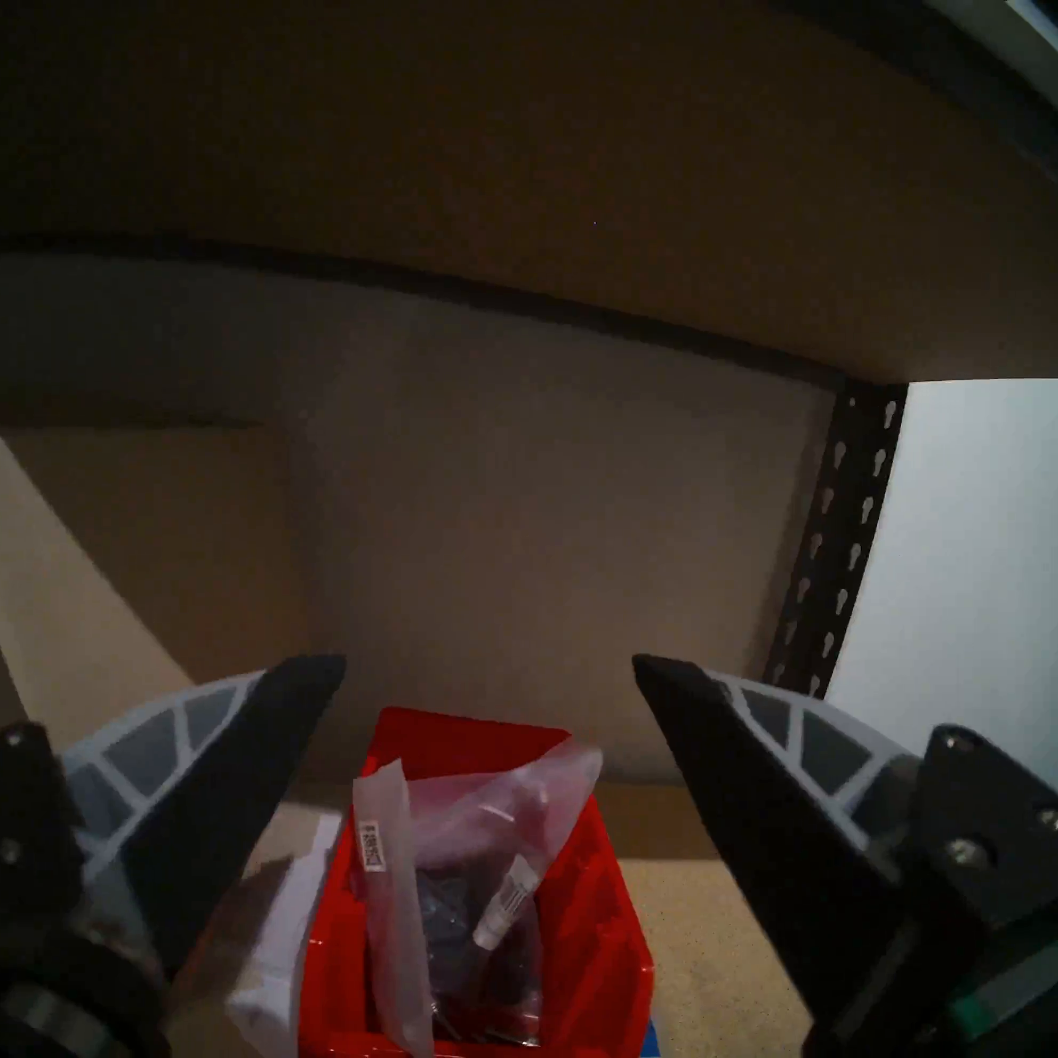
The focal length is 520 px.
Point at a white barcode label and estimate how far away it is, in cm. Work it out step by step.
Location: (520, 879)
Edges: (482, 947), (529, 865)
Apparent size = √((529 − 482)² + (947 − 865)²) = 95 px
Physical size ≈ 3.1 cm
Distance = focal length × physical size / apparent size = 520 × 3.1 / 95 = 17.0 cm
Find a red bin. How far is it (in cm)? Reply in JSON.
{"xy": [596, 960], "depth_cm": 15.8}
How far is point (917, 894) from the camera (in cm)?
4.5
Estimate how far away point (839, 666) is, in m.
0.448
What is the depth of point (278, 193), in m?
0.214
